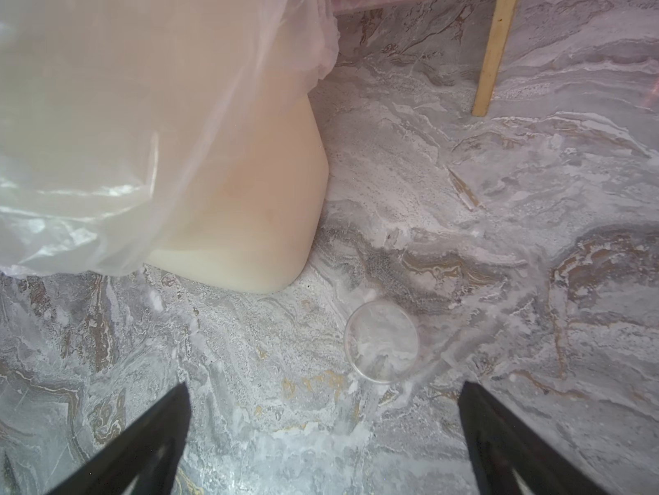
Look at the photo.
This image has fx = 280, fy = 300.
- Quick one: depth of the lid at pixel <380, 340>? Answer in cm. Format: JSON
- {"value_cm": 25.3}
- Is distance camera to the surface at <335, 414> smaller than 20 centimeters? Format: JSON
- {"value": false}
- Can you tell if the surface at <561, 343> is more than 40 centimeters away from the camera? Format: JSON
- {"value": false}
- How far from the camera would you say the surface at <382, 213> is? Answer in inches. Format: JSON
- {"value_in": 11.8}
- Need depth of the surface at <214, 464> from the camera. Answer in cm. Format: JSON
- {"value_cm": 25.1}
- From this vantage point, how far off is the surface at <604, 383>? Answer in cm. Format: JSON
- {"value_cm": 20.5}
